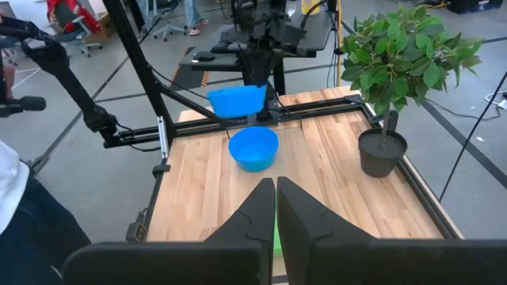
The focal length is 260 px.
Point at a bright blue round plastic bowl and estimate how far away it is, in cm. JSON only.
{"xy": [254, 142], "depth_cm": 64.4}
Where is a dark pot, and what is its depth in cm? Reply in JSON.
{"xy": [381, 157], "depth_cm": 65.1}
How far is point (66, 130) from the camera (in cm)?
273.1
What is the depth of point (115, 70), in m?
3.645
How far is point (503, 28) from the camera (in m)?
2.974
